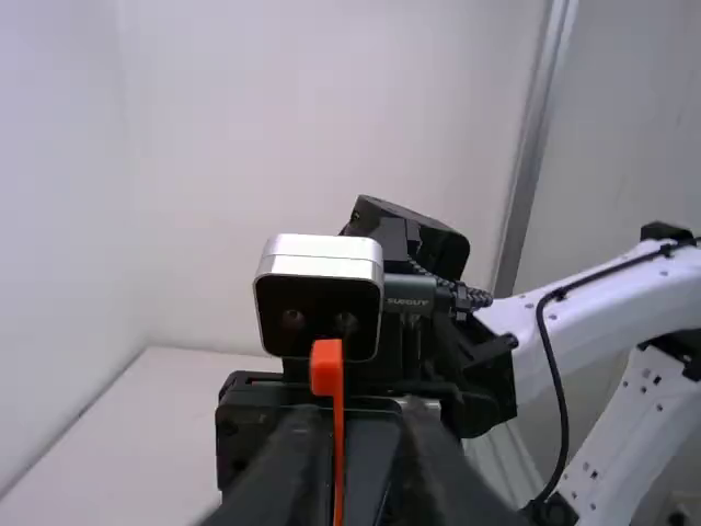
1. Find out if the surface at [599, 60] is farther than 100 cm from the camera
No.
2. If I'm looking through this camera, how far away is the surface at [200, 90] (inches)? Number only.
32.3
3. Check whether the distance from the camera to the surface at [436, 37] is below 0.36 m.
No.
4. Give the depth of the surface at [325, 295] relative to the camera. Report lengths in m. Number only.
0.137
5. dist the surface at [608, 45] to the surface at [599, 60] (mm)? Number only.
26
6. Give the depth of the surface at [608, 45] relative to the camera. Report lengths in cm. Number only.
74.0
